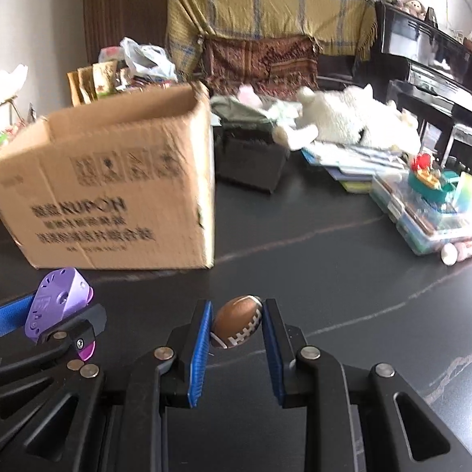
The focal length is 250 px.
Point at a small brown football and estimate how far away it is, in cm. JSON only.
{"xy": [238, 326], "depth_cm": 10.6}
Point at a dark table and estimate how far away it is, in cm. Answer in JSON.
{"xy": [364, 291], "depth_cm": 22.5}
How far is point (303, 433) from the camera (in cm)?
13.4
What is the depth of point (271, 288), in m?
0.233
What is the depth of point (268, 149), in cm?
36.2
